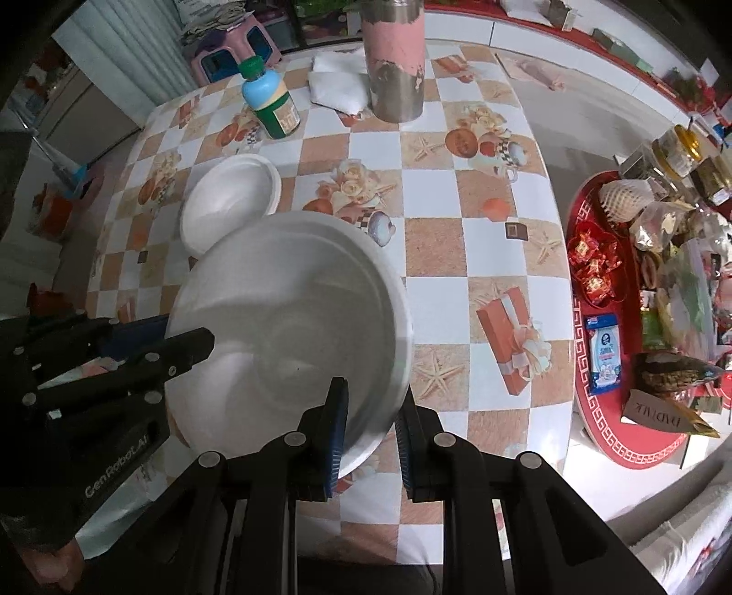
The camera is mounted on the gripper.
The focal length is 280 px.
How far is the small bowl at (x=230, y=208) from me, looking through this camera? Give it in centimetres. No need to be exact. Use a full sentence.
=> The scene depth at the small bowl at (x=230, y=208) is 30 centimeters.
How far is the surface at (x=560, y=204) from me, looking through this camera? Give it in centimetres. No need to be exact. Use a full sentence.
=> The scene depth at the surface at (x=560, y=204) is 80 centimeters.
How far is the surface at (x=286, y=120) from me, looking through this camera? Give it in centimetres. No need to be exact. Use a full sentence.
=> The scene depth at the surface at (x=286, y=120) is 29 centimeters.
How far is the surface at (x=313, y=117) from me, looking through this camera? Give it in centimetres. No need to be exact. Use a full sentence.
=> The scene depth at the surface at (x=313, y=117) is 32 centimeters.
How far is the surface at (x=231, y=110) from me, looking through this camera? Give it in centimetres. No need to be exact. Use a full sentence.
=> The scene depth at the surface at (x=231, y=110) is 34 centimeters.
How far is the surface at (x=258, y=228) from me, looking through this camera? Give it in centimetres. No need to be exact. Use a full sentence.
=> The scene depth at the surface at (x=258, y=228) is 13 centimeters.
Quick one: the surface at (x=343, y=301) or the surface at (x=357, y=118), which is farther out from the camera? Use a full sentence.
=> As for the surface at (x=357, y=118) and the surface at (x=343, y=301), the farther away is the surface at (x=357, y=118).
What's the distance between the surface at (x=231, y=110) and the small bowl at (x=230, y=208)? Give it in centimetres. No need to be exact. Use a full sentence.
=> The small bowl at (x=230, y=208) lies at a distance from the surface at (x=231, y=110) of about 22 centimeters.
